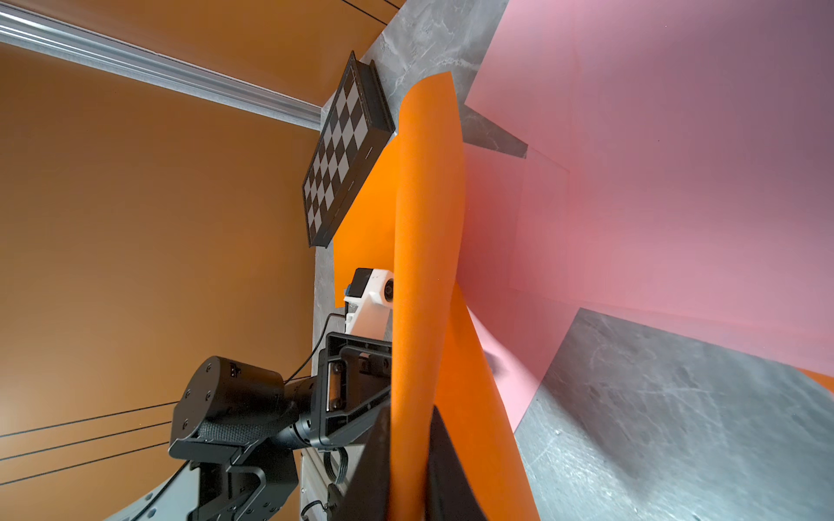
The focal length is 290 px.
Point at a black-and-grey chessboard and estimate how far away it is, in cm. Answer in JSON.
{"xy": [357, 131], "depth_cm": 44.5}
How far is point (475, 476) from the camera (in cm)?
10.9
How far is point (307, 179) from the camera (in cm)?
65.8
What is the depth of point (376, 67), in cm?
48.4
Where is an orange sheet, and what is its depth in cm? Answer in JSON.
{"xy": [401, 229], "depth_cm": 8.0}
